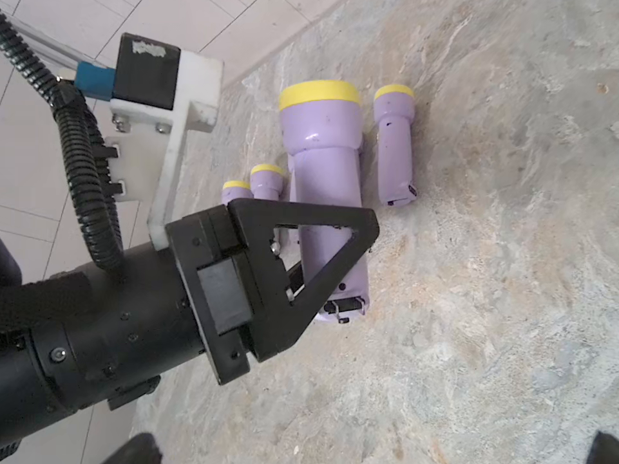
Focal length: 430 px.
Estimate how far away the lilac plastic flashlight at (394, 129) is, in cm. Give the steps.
Actual size ≈ 12.2 cm
Edges: (393, 84), (396, 206)
Apparent size = √((396 − 393)² + (206 − 84)²) = 122 px
Distance from the camera = focal length × actual size ÷ apparent size = 430 × 12.2 ÷ 122 = 43.0 cm
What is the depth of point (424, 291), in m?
0.417
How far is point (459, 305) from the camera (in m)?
0.389
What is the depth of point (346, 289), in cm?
24.3
